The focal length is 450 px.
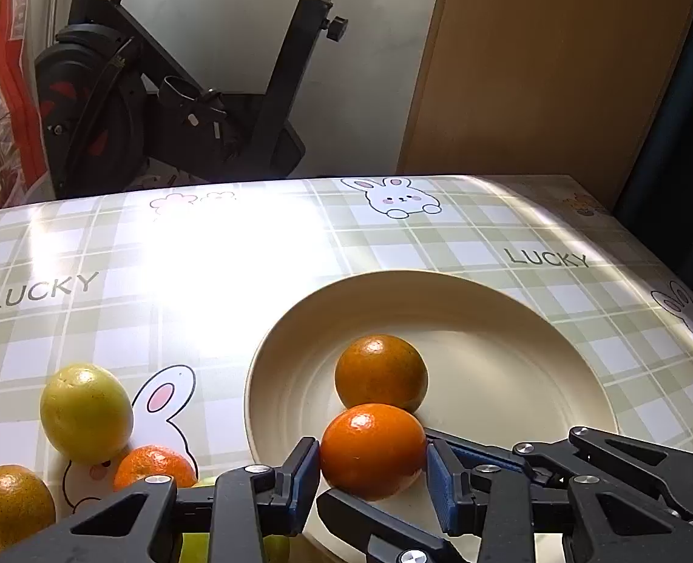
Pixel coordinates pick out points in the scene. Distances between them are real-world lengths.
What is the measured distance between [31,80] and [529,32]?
40.26 inches

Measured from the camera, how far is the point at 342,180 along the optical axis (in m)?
0.430

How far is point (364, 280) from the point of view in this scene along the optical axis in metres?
0.268

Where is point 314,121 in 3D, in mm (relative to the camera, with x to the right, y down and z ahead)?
(-93, -447, 1210)

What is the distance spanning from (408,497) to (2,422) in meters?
0.217

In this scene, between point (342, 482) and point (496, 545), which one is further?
point (342, 482)

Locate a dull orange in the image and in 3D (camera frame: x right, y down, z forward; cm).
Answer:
[10,502], at (-13.3, 7.9, 12.4)

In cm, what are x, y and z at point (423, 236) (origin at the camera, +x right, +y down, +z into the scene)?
(6.1, -3.7, 36.4)

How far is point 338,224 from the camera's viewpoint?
0.361 m

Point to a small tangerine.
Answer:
(155, 466)

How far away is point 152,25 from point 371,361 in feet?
4.230

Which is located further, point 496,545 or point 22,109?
point 22,109

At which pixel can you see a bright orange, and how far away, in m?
[372, 458], 0.130 m

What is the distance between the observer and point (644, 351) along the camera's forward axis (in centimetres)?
29.0

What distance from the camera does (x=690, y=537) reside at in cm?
5.3

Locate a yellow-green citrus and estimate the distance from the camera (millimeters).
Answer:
(86, 412), 164 millimeters

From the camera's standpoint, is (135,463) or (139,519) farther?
(135,463)

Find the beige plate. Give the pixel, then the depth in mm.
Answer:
(531, 357), 255 mm

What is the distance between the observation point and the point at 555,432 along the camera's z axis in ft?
0.720

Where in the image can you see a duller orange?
[380, 372]

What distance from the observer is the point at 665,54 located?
1.338ft

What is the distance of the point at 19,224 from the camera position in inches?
12.66

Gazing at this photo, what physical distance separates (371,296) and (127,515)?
0.204m
